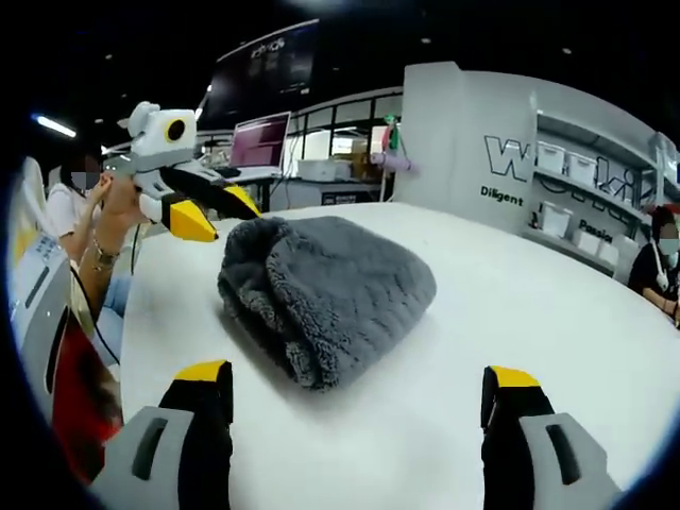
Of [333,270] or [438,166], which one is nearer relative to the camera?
[333,270]

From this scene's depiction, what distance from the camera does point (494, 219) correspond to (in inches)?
86.22

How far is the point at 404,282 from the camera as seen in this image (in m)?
0.193

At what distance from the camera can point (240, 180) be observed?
23.91 inches

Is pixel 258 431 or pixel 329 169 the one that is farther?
pixel 329 169

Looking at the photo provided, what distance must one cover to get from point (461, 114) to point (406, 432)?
2.977m

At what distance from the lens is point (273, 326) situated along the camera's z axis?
5.59 inches

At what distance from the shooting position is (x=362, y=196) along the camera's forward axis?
2.664 m

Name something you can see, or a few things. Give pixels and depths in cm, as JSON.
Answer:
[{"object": "towel", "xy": [329, 282], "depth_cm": 16.3}, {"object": "table", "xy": [511, 308], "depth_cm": 26.5}, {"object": "monitor", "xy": [259, 143], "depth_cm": 75.7}]

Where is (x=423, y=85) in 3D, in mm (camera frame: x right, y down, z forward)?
(916, -2314, 2106)

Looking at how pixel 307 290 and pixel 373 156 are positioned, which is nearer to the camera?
pixel 307 290

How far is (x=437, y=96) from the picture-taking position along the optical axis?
2.078 metres

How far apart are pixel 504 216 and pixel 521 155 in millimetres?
766

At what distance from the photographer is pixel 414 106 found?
2291 millimetres

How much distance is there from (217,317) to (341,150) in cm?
462.9

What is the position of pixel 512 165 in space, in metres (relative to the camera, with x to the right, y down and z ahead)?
(1.807, -1.125, 1.876)

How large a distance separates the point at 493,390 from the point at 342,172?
9.238 ft

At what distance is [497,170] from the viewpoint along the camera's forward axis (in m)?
2.024
